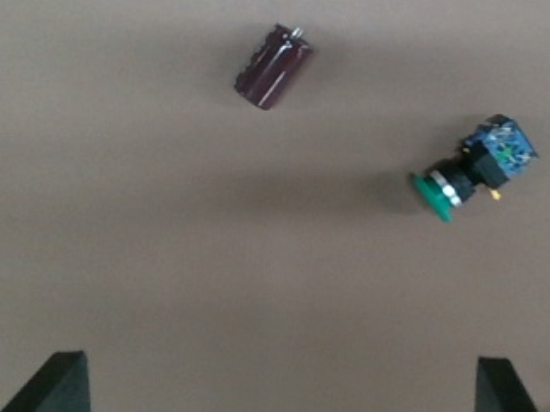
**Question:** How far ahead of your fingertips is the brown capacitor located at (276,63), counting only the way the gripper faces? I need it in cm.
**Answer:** 26.8 cm

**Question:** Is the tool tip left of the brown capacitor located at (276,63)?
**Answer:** no

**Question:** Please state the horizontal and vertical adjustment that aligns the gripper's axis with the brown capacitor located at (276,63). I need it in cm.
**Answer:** 2.1 cm to the left and 7.2 cm up

